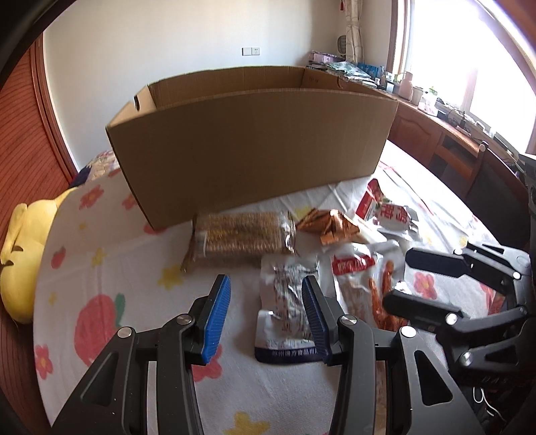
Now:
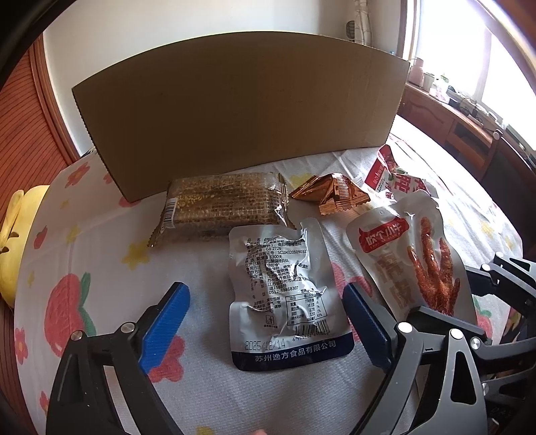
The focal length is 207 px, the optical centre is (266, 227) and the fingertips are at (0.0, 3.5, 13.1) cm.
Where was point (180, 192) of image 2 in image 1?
[208, 226]
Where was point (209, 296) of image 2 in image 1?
[238, 310]
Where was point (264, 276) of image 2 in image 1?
[286, 293]
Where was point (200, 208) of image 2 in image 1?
[227, 242]
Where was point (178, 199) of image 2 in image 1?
[207, 233]
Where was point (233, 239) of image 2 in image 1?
[265, 264]
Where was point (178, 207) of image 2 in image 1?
[208, 240]
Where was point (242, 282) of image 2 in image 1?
[269, 297]
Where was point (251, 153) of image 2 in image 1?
[262, 189]
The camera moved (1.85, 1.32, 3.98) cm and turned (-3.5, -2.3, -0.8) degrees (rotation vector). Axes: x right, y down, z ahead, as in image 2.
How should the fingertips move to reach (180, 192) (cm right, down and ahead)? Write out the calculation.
Same point in image 1: (208, 226)
Lens distortion: too large to triangulate
Depth by eye ~ 14.1 cm
Right of the camera ~ -6.3 cm
Down from the camera ~ -2.6 cm
Offset = (right, down, depth) - fingertips = (-6.3, -2.6, 14.1) - (0.0, 3.5, 13.1) = (-6.3, -6.1, 1.0) cm
Would the fingertips close on that exact spot? no
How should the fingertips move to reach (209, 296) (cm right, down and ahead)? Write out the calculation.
Same point in image 1: (238, 310)
Lens distortion: small
Without the rotation = (238, 310) rotated by (3.5, 2.3, 0.8) degrees = (246, 295)
Parallax in x = 246 - 209 = 37 px
Pixels from centre = 246 - 266 = -20 px
Depth = (focal length * move right - pixels from centre * move ahead) / parallax = (207 * 1.85 - (-20) * 3.98) / 37 = (382.95 - (-79.6)) / 37 = 462.55 / 37 = 12.5 cm
Right of the camera ~ -3.7 cm
Down from the camera ~ 4.5 cm
Offset = (right, down, depth) - fingertips = (-3.7, 4.5, 12.5) - (0.0, 3.5, 13.1) = (-3.7, 1.0, -0.6) cm
Would the fingertips close on that exact spot? maybe
